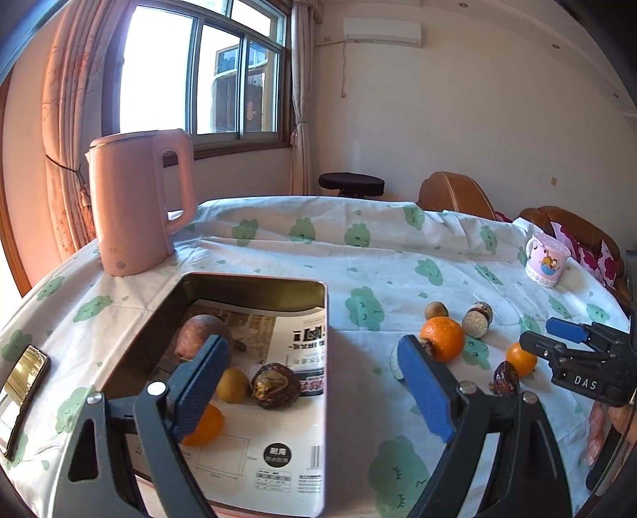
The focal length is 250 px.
Operator: Next: depth of the pink kettle at (139,199) minus depth of the pink tin box at (255,285).
Robot: Roughly 4.1 centimetres
Operator: Next: depth of the stool at (350,186) minus depth of the yellow fruit at (233,385).
Robot: Roughly 180.2 centimetres
Operator: Next: depth of the spot at pixel (129,229) minus depth of the dark wrinkled fruit at (274,385).
Robot: Roughly 12.6 centimetres
Operator: Next: depth of the spot at pixel (448,168) minus depth of the spot at pixel (341,330).
Robot: Roughly 178.6 centimetres
Operator: Next: depth of the brown fruit at (200,332) minus depth of the spot at pixel (272,472).
Robot: Roughly 4.9 centimetres
